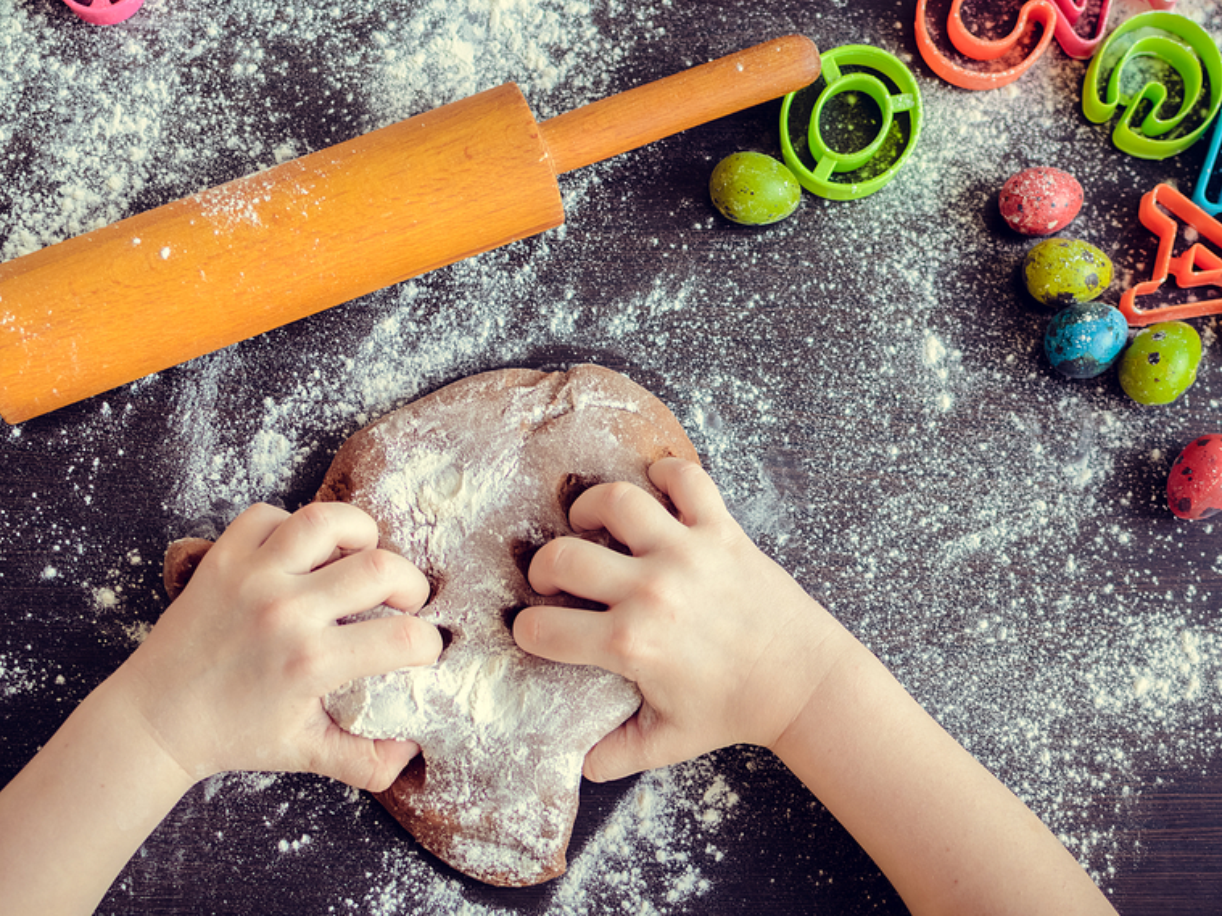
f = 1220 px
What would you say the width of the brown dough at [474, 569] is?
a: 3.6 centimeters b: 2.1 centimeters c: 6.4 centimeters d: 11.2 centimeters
d
